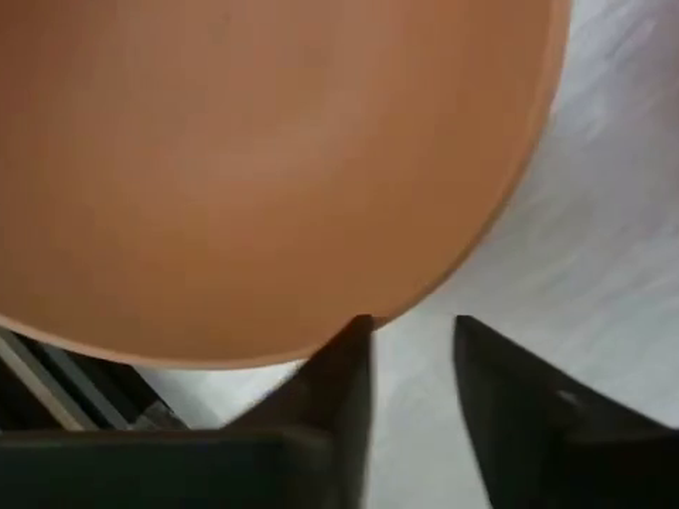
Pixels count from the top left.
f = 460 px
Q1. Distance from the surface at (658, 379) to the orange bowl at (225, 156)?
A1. 15.3 cm

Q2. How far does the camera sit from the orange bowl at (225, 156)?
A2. 16.2 cm

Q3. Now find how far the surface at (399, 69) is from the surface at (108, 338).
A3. 11.2 cm

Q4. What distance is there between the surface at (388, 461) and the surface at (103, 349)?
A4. 9.5 cm

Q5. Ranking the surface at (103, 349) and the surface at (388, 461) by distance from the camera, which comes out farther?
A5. the surface at (388, 461)

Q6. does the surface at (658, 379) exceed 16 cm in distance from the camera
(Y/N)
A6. N

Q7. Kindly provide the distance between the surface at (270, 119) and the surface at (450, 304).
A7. 8.8 cm

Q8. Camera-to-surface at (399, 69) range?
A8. 14.1 cm

